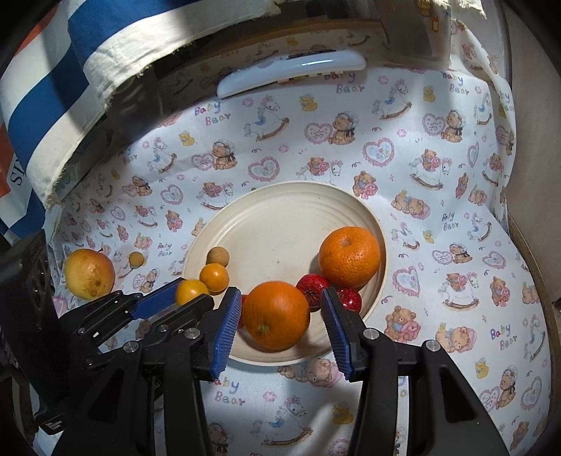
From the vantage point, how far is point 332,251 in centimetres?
15.6

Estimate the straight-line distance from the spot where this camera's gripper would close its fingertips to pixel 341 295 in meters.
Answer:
0.047

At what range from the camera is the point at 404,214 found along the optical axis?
0.738 feet

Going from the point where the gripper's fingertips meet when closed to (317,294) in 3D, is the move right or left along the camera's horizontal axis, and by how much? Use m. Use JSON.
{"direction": "right", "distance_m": 0.027}

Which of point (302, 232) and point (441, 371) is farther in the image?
point (302, 232)

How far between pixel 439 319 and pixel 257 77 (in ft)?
0.873

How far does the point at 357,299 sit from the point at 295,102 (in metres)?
0.179

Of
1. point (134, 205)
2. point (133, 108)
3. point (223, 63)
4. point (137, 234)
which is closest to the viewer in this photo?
point (133, 108)

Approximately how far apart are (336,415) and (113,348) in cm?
27.2

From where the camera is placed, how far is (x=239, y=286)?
0.202 meters

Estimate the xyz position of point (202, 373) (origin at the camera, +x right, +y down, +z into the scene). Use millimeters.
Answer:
(-28, 49, 62)

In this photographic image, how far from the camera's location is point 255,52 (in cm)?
22.0

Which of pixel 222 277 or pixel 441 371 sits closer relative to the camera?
pixel 441 371

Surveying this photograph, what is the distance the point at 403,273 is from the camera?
0.549 feet

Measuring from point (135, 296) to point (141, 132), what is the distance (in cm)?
19.7

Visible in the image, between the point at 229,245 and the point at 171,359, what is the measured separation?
0.584 ft

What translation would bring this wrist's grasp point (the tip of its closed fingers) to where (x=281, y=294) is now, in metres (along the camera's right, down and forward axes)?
(0.000, 0.001, 0.010)

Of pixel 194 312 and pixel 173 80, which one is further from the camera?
pixel 173 80

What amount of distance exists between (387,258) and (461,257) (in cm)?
12.2

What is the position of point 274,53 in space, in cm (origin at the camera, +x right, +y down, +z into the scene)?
(-0.8, -25.2, 21.7)

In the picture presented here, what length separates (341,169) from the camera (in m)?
0.230

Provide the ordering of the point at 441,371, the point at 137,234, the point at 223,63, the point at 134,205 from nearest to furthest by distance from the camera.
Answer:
the point at 441,371
the point at 223,63
the point at 134,205
the point at 137,234

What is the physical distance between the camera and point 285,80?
15.5 centimetres

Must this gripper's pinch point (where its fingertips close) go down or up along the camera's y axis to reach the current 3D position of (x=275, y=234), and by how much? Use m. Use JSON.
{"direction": "up", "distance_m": 0.038}

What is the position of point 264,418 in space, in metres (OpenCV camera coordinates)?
(-0.012, 0.140, 0.122)

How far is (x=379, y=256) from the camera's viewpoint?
151 mm

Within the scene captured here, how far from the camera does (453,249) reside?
0.634 feet
